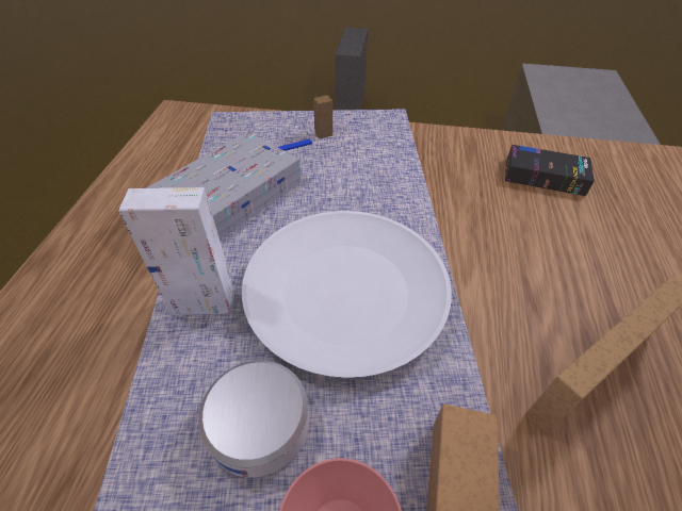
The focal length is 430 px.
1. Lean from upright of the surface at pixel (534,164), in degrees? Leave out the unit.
89
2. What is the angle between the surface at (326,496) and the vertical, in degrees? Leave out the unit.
40
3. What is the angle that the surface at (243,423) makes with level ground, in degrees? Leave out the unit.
0
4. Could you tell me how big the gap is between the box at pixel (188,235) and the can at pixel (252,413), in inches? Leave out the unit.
3
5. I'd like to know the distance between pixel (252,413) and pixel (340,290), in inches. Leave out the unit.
6
